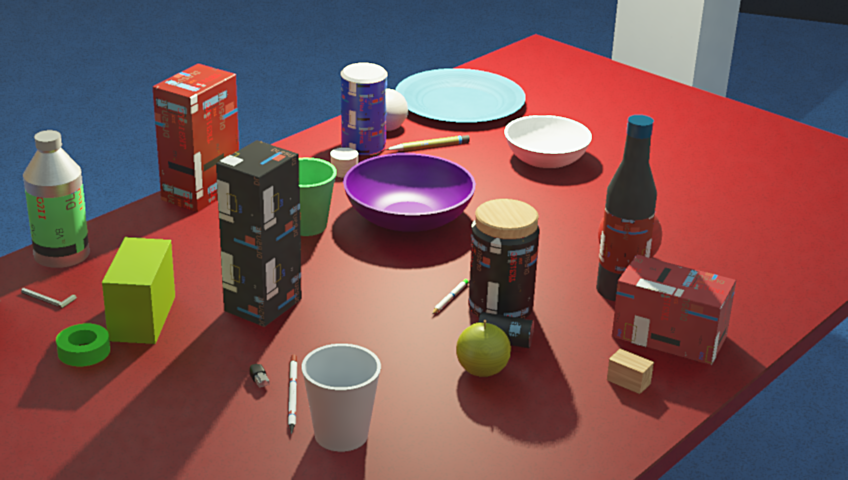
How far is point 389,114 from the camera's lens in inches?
78.69

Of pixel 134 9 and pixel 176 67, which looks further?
pixel 134 9

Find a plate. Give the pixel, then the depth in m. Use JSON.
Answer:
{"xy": [461, 95], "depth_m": 2.150}

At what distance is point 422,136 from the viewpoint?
202.3cm

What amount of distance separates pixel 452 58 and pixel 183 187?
2302mm

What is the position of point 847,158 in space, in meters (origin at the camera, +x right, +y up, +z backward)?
(0.633, 0.122, -2.000)

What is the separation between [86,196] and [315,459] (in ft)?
6.519

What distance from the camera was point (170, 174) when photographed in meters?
1.793

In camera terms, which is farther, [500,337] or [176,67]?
[176,67]

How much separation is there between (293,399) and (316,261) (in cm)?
30.0

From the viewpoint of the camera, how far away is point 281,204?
4.983 feet

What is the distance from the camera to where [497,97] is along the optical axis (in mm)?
2143

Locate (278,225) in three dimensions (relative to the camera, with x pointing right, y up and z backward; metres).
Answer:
(-0.166, 0.017, -1.526)

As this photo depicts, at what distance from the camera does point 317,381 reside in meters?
1.384

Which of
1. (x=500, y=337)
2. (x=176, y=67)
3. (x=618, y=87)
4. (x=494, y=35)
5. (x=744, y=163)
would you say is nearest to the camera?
(x=500, y=337)

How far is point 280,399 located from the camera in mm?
1444

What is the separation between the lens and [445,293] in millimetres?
1640

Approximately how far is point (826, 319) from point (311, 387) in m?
0.664
